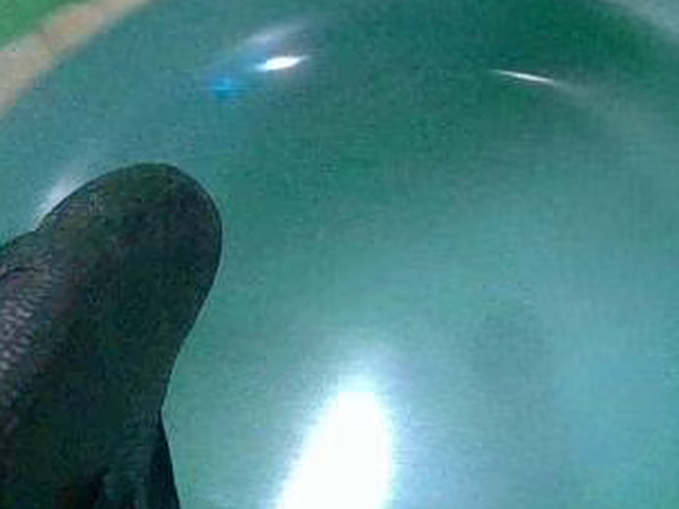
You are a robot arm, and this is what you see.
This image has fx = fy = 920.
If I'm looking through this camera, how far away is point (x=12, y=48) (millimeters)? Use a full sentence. Point (x=12, y=48) sits 345 millimeters from the camera.
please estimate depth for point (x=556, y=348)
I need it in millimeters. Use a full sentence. From the look of it, point (x=556, y=348) is 195 millimeters from the camera.
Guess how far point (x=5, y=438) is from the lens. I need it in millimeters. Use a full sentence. In camera coordinates, point (x=5, y=438) has a depth of 64 millimeters.
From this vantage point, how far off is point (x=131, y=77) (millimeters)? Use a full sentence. From where the picture was taken, point (x=131, y=77) is about 258 millimeters away.
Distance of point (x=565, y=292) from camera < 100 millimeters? no
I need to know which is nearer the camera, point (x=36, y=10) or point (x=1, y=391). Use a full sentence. Between point (x=36, y=10) and point (x=1, y=391), the one more in the foreground is point (x=1, y=391).
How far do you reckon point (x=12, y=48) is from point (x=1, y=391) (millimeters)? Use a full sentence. As the crow flies, point (x=12, y=48) to point (x=1, y=391) is 310 millimeters.
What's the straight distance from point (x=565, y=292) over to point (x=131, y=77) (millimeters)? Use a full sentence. distance from point (x=565, y=292) to point (x=131, y=77) is roughly 135 millimeters
